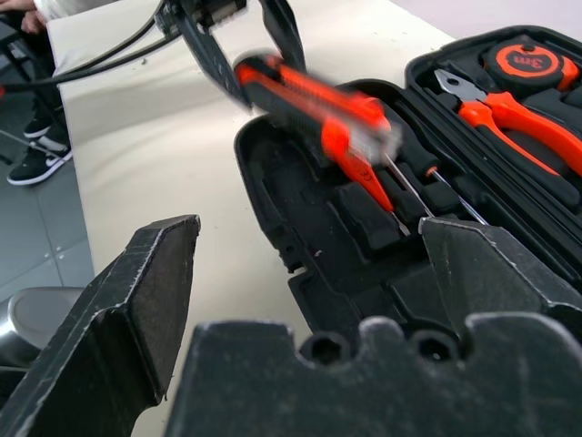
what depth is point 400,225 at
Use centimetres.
Close to 21.8 cm.
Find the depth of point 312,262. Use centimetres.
It's roughly 20.4 cm from the lens.
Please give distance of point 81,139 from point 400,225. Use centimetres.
The distance is about 30.0 cm.
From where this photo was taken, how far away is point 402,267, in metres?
Close to 0.208 m.
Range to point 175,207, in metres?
Its depth is about 0.273 m.
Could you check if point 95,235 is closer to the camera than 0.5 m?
yes
